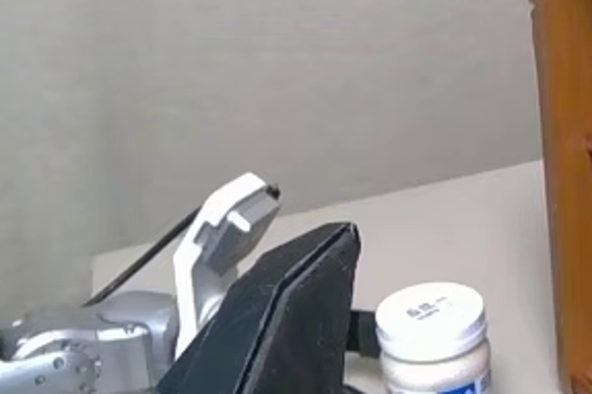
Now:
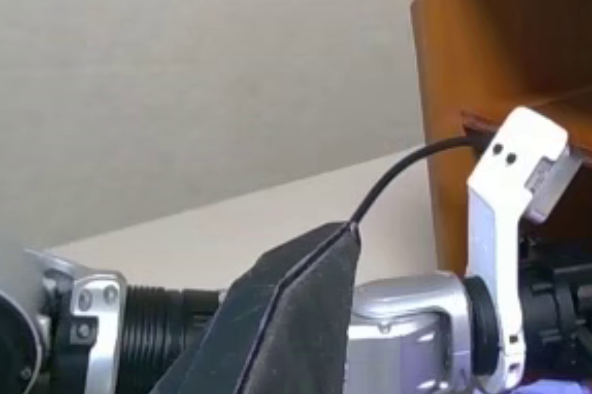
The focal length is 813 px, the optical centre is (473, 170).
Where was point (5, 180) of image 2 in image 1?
[190, 158]
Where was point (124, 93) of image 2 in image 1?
[300, 80]
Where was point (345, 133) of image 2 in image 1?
[515, 128]
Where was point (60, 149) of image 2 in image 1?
[240, 131]
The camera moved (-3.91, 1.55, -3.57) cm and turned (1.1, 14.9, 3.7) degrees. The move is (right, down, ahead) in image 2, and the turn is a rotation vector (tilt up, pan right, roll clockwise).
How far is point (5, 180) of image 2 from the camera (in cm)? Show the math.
Match in image 1: (190, 158)
Lens distortion: too large to triangulate
Depth: about 66.9 cm
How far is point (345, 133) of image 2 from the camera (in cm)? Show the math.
Match in image 1: (515, 128)
Lens distortion: small
With the camera's turn undone = (515, 128) rotated by (-1.1, -14.9, -3.7) degrees = (299, 147)
Parallax in x = 299 - 345 = -46 px
Pixels from centre = 299 - 473 = -174 px
Depth = (focal length * move right - pixels from centre * move ahead) / parallax = (813 * (-3.91) - (-174) * (-3.57)) / (-46) = (-3178.83 - 621.18) / (-46) = -3800.01 / (-46) = 82.6 cm
